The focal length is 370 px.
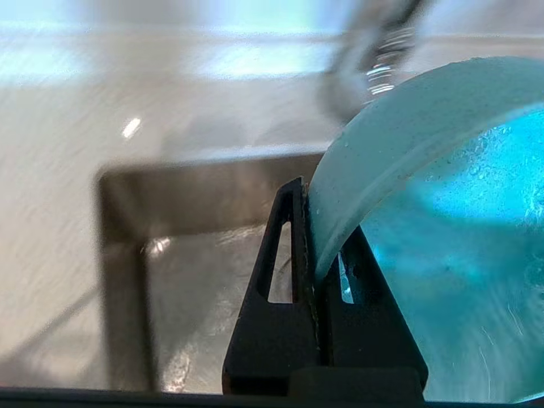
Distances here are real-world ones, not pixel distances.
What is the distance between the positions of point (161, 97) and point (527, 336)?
1.102 ft

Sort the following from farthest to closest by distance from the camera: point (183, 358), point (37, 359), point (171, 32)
point (183, 358)
point (171, 32)
point (37, 359)

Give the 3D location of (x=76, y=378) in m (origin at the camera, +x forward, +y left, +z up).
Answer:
(0.255, 0.138, -0.123)

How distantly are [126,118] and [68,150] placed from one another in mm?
58

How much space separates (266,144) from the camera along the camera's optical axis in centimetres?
36.2

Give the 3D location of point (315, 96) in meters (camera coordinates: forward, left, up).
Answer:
(0.395, -0.046, 0.115)

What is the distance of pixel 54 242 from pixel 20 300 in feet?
0.16

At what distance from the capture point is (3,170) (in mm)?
300

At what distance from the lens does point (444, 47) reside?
42.4 cm

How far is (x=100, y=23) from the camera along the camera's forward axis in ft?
1.06

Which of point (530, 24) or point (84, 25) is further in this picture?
point (530, 24)

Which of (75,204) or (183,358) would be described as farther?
(183,358)

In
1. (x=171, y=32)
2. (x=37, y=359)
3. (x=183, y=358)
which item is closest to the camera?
(x=37, y=359)

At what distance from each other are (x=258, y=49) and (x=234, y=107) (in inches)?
2.49

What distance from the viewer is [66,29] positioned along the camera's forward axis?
12.52 inches

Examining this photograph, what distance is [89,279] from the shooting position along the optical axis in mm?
282

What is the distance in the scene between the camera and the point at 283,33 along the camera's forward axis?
1.203ft

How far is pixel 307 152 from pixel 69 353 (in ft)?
0.88

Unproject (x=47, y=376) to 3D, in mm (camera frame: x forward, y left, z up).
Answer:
(251, 156, -120)

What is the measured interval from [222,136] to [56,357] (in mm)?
226

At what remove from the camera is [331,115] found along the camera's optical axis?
1.279ft

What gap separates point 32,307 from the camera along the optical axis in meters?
0.27

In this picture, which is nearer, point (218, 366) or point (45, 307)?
point (45, 307)
